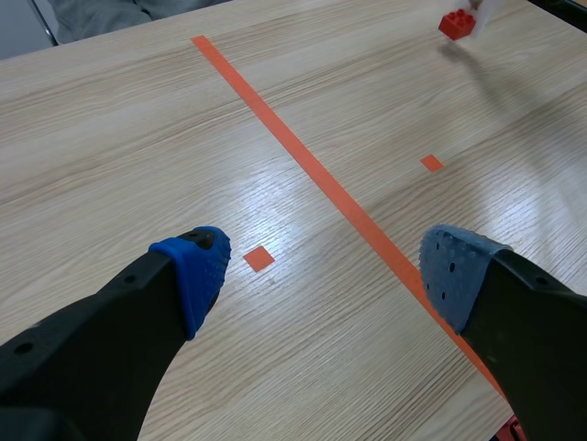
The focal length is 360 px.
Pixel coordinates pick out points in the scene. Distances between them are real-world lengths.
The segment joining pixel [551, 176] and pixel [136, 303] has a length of 437mm.
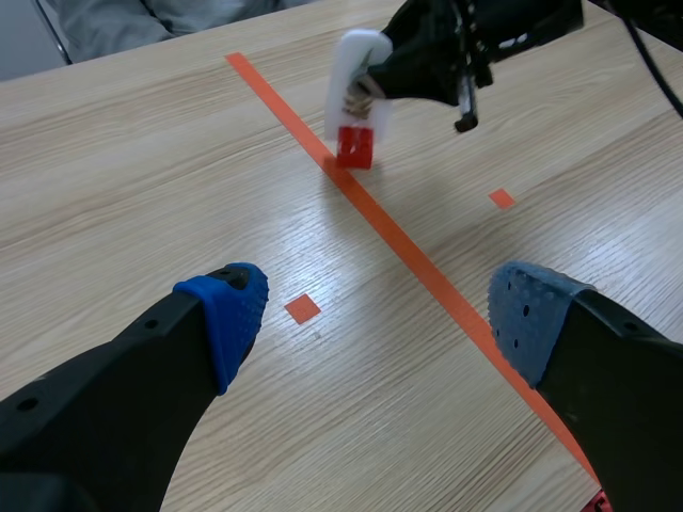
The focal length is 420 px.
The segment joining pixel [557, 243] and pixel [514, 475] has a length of 196mm.
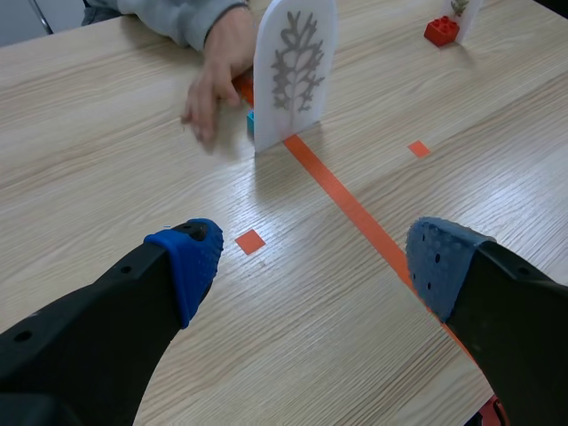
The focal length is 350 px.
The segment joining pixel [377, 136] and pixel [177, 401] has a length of 315mm.
